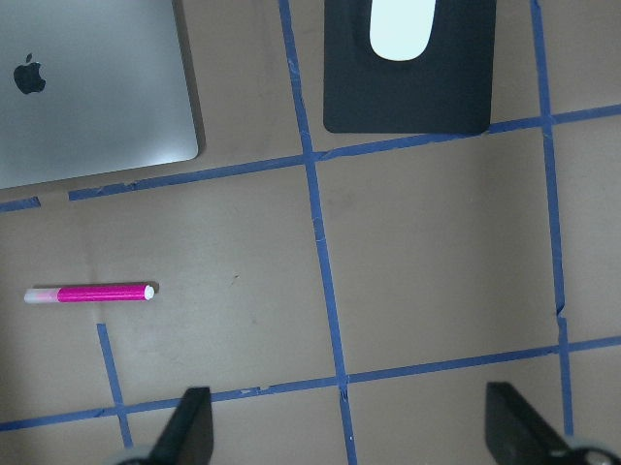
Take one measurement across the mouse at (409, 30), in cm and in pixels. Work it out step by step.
Physical size: about 5.8 cm
Edges: (370, 30), (431, 30)
Apparent size = 431 - 370 = 61 px
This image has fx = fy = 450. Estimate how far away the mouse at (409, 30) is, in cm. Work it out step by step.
Distance = focal length * physical size / apparent size = 450 * 5.8 / 61 = 42.8 cm
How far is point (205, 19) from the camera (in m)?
0.436
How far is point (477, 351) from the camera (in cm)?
48.1
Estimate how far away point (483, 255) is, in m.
0.466
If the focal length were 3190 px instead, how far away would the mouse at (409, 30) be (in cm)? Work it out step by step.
Distance = focal length * physical size / apparent size = 3190 * 5.8 / 61 = 303.3 cm
